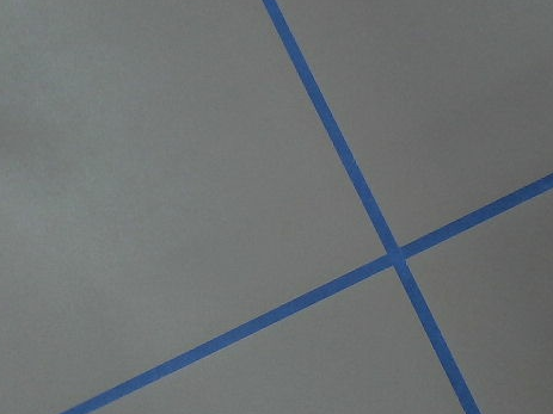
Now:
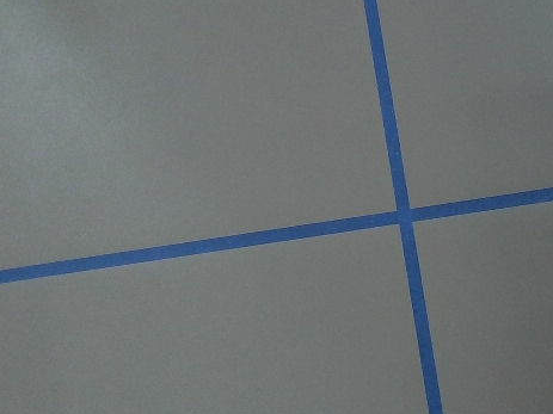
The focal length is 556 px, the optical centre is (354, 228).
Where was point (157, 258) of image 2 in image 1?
[184, 366]
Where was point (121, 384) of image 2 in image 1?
out of view
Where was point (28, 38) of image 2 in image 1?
[12, 202]
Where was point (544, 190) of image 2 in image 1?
[522, 189]
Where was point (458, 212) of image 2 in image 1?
[445, 238]
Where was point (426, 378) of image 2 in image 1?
[465, 406]
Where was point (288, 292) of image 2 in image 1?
[311, 362]
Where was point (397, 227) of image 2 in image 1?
[392, 269]
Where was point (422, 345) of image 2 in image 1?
[450, 375]
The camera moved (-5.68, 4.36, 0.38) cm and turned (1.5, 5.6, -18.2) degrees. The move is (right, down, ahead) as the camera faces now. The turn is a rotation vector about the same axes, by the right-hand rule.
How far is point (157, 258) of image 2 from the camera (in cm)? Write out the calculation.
Same point in image 1: (184, 366)
Lens distortion: small
With the camera's turn undone = (184, 366) rotated by (-1.5, -5.6, 18.2) degrees = (83, 315)
Disparity in x = 83 - 157 = -74 px
Pixels from centre = 83 - 354 = -271 px
Depth = (focal length * move right - pixels from centre * move ahead) / disparity = (556 * (-5.68) - (-271) * 0.38) / (-74) = (-3158.08 - (-102.98)) / (-74) = -3055.1 / (-74) = 41.3 cm
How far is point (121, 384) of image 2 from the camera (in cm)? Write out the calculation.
Same point in image 1: out of view, so can't triangulate
Estimated depth ≈ 40.9 cm
